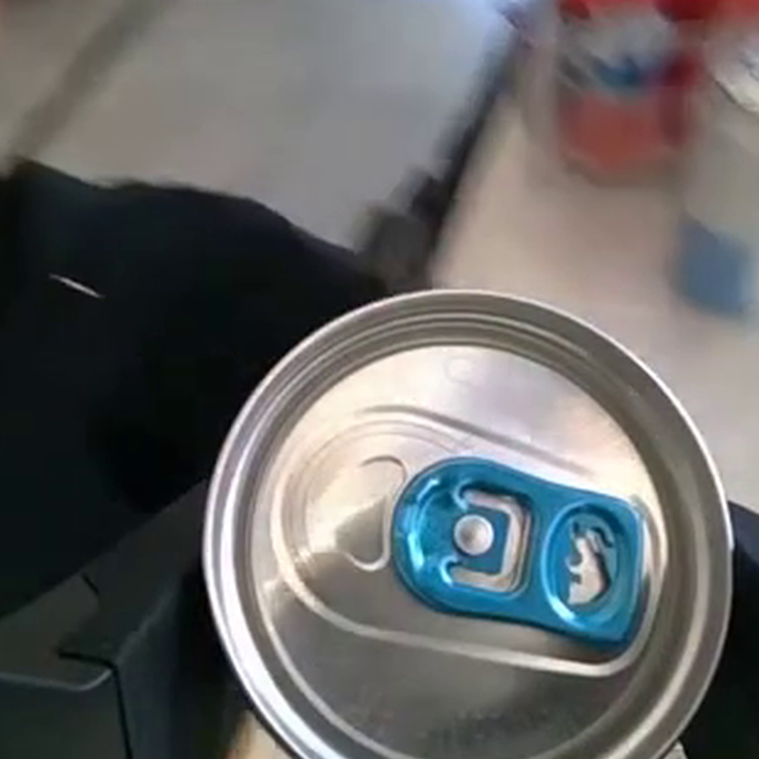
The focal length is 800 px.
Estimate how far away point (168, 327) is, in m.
0.563
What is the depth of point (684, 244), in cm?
37.5
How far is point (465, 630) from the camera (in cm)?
7.6
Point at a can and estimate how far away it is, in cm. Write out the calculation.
Pixel: (465, 558)
Opposite edges: (205, 548), (730, 548)
Size in the image = 730 − 205 = 525 px
True size ≈ 5.2 cm
Distance from the camera = focal length × true size / size in the image = 800 × 5.2 / 525 = 7.9 cm
